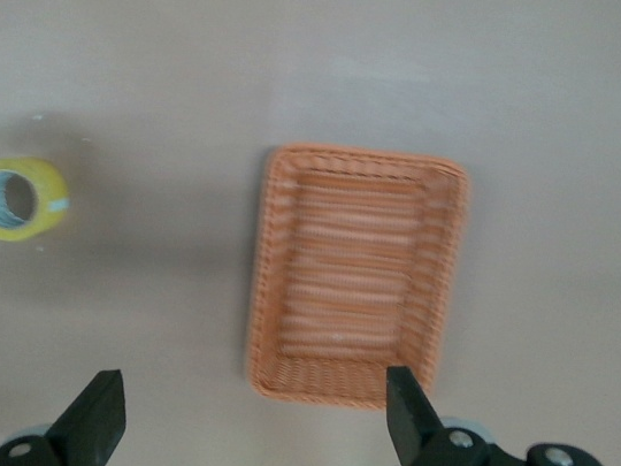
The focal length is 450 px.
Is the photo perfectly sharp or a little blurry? The photo is a little blurry, with soft edges and little fine detail.
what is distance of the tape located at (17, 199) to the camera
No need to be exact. About 61 centimetres from the camera.
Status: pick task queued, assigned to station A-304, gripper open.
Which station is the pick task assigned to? A-304
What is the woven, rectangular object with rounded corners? A basket
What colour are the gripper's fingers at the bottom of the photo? The gripper's fingers are black.
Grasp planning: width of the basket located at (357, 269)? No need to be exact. 24 centimetres wide.
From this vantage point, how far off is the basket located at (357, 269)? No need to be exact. I'd say 61 centimetres.
